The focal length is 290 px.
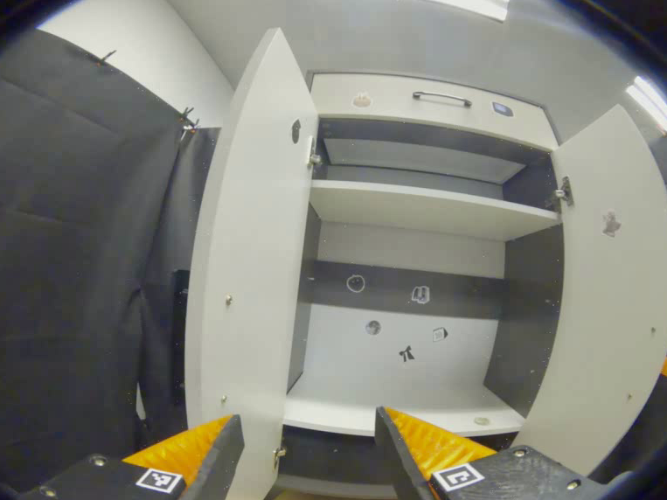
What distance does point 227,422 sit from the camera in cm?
12.2

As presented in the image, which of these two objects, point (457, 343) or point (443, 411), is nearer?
point (443, 411)

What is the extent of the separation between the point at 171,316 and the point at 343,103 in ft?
3.343

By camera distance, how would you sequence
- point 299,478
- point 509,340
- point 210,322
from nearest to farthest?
point 210,322, point 299,478, point 509,340

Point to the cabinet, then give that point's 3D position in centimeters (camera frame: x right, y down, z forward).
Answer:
(413,210), at (16.4, -9.3, 54.9)

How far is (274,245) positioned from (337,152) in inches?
18.01

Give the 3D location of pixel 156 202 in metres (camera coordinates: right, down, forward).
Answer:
(-0.772, -0.262, 1.050)

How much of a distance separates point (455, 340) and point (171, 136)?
5.006 feet

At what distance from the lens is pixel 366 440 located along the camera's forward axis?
1.452 feet

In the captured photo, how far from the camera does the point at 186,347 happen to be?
0.186 meters

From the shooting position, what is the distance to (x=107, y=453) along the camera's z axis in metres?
0.521

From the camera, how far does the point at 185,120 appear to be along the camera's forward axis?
1208 millimetres

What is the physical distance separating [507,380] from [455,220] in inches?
18.24

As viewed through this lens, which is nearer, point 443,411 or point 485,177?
point 443,411

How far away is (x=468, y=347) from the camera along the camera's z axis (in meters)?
0.676

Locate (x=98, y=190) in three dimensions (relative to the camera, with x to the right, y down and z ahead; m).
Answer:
(-0.842, -0.282, 0.736)

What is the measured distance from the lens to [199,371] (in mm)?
183

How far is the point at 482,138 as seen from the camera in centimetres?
49.4
